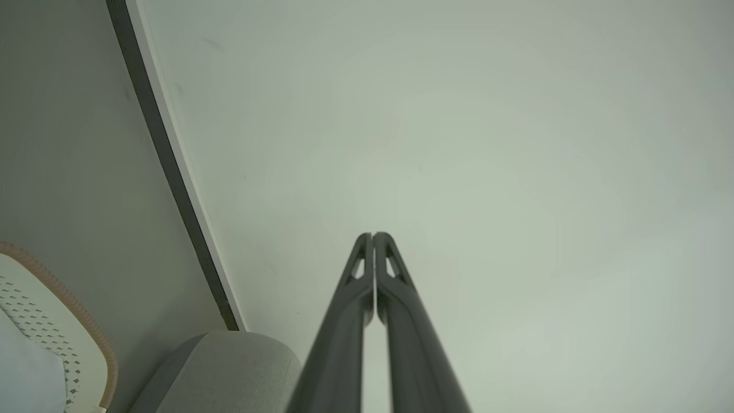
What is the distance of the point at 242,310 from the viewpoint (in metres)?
0.924

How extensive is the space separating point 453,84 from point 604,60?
291 millimetres

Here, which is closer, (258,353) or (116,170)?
(116,170)

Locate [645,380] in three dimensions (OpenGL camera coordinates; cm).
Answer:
(109.0, -63.7, -103.3)

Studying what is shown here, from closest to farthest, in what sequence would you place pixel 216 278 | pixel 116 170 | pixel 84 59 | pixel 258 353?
pixel 84 59, pixel 116 170, pixel 258 353, pixel 216 278

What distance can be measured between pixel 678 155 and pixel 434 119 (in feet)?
1.842

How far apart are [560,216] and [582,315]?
40.6 centimetres

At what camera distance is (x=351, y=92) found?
1.892 ft

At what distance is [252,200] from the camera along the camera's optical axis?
2.335 ft

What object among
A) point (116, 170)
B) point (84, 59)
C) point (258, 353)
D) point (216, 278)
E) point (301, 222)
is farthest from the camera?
point (216, 278)

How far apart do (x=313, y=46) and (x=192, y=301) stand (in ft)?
2.428

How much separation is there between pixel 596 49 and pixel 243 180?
794mm

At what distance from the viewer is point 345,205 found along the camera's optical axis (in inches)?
27.99

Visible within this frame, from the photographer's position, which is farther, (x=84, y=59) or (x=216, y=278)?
(x=216, y=278)

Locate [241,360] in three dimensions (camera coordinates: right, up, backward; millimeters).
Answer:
(-284, -319, -618)

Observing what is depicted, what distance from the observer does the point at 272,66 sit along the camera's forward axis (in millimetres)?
556

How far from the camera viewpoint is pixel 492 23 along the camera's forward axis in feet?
1.658

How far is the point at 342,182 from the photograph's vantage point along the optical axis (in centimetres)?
67.8

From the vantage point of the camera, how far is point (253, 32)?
527 mm

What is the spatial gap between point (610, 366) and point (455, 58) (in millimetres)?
1219

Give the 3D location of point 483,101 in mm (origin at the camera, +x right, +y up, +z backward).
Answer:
(237, 243, -573)

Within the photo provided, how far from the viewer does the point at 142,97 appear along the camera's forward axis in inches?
23.05

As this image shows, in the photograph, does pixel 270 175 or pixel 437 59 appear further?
pixel 270 175
